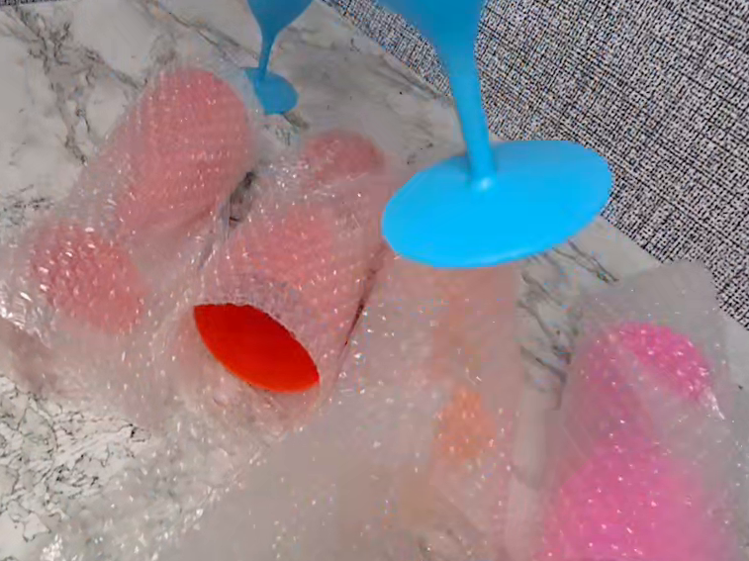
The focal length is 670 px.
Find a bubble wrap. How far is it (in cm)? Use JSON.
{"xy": [639, 544], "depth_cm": 29.9}
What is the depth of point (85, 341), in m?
0.338
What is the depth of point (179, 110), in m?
0.442
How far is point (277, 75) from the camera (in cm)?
64.9
